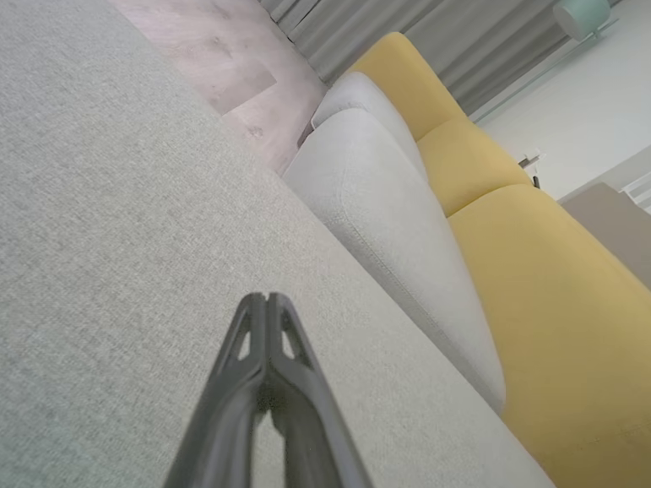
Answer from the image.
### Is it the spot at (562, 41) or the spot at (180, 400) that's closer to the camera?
The spot at (180, 400).

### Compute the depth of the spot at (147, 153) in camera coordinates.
Roughly 9.4 inches.

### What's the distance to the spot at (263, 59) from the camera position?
Roughly 90.5 inches.

